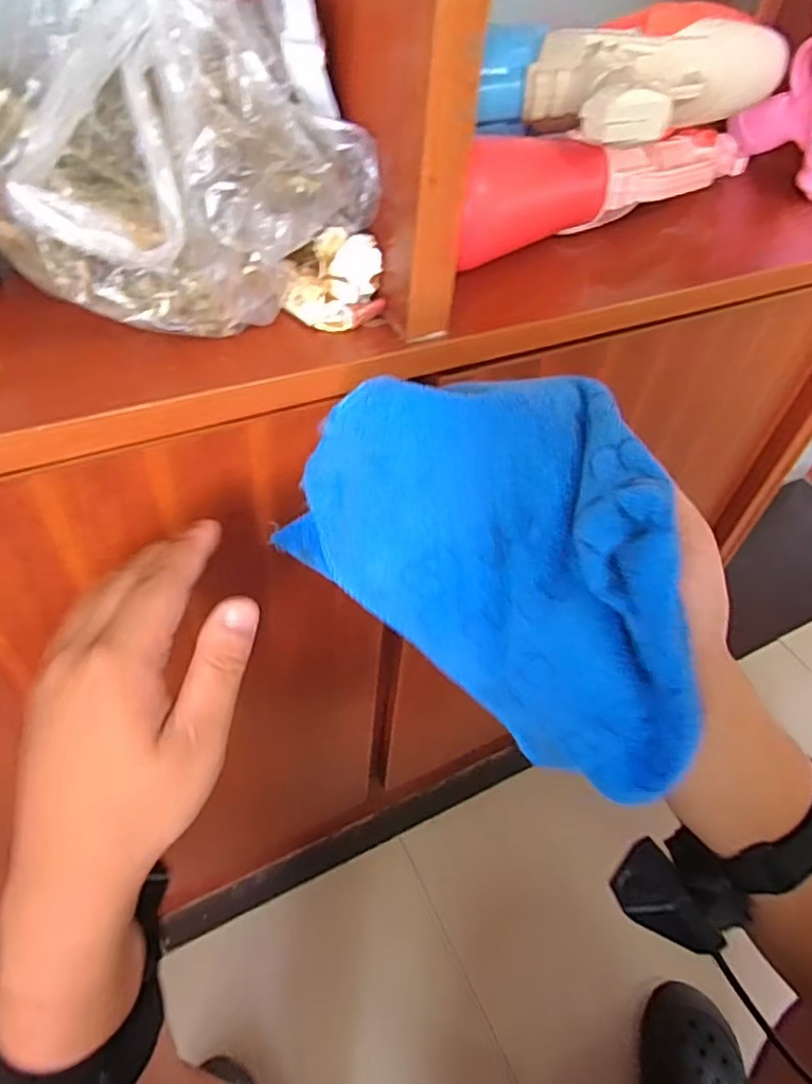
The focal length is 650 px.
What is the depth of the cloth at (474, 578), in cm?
28.0
